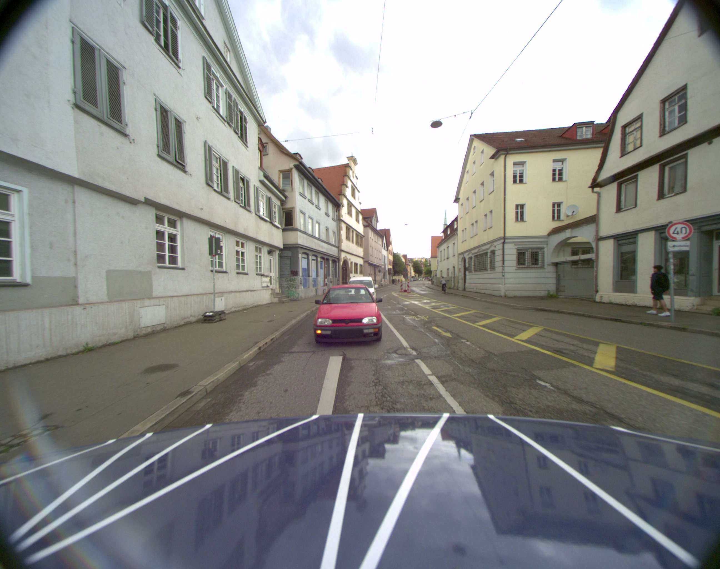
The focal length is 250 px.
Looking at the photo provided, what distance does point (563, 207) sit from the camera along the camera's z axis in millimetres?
18418

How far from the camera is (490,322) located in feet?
28.9

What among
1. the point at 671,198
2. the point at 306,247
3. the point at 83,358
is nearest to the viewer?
the point at 83,358

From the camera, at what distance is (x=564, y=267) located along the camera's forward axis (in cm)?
1854

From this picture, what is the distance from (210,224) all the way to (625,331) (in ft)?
46.0

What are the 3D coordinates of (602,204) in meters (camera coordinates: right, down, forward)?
(13.34, -4.54, 13.97)

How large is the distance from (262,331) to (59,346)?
408 centimetres

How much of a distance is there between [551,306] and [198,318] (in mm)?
16221

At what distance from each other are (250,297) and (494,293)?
58.9 ft

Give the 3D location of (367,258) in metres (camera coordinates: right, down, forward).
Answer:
(0.99, -4.70, 41.00)

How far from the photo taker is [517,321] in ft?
29.9

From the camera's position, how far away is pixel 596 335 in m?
6.92

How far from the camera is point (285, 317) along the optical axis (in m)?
10.8

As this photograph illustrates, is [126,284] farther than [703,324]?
No

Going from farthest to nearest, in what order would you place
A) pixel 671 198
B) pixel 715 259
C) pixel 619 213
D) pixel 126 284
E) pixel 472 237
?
pixel 472 237 > pixel 619 213 > pixel 671 198 > pixel 715 259 > pixel 126 284

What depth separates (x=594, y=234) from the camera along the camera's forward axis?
14650 millimetres

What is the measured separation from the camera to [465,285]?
2968 cm

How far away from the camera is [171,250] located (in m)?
8.10

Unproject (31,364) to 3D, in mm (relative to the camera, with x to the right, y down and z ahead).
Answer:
(-5642, 1312, 4328)

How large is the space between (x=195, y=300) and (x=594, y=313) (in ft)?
51.1

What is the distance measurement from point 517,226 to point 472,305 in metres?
8.47

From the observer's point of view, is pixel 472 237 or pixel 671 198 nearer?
pixel 671 198

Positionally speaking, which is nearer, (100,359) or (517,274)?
(100,359)
